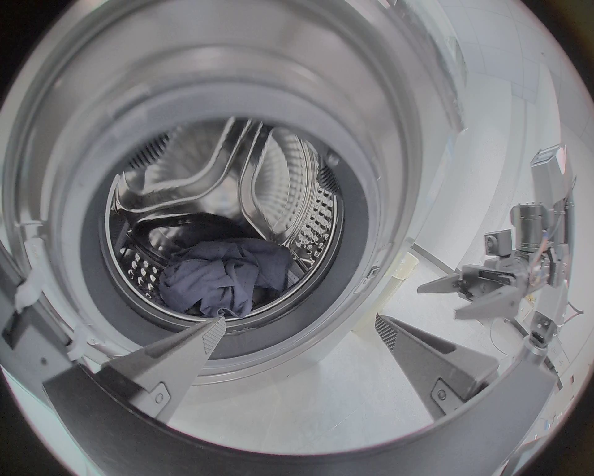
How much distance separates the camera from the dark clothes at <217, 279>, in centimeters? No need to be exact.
The depth is 27 cm.
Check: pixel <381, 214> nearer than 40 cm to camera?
yep
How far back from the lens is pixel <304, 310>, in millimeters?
I'd say 266 mm.
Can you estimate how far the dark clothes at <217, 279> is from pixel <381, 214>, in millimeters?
approx 284 mm
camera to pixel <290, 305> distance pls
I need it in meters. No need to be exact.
0.28 m from the camera.
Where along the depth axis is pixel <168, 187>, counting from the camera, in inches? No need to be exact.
Pixel <168, 187> sits about 11 in away.
